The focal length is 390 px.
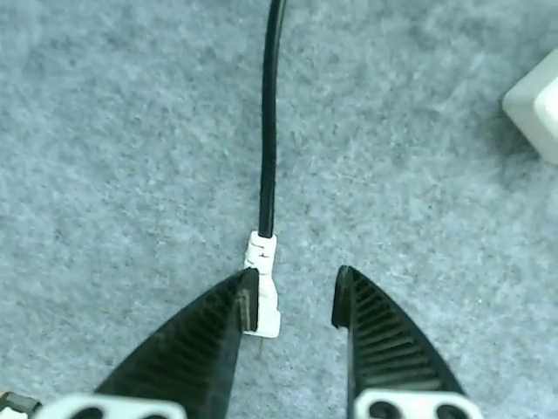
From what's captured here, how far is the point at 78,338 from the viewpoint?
167 millimetres

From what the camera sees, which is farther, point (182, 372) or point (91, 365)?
point (91, 365)

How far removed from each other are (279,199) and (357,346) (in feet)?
0.21

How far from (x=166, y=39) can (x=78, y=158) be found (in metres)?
0.05

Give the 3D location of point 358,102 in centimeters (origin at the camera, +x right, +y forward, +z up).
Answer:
(2.3, 13.2, 3.6)

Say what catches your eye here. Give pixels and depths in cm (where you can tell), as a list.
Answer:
- grey counter [105, 131]: 13.7 cm
- white plug [263, 292]

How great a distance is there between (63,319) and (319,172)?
0.12 meters

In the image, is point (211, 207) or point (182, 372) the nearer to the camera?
point (182, 372)

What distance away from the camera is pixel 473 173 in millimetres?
139

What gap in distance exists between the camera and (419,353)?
93 millimetres

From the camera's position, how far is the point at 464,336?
0.534 ft

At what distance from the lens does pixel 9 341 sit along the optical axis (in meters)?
0.17

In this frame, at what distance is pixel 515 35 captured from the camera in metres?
0.12

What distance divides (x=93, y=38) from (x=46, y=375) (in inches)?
5.65

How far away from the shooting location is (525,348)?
6.46 inches

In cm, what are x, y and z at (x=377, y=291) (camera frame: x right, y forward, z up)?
(2.6, 11.6, -2.4)

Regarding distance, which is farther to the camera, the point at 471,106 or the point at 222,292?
the point at 471,106

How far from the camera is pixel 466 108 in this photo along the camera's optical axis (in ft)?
0.43
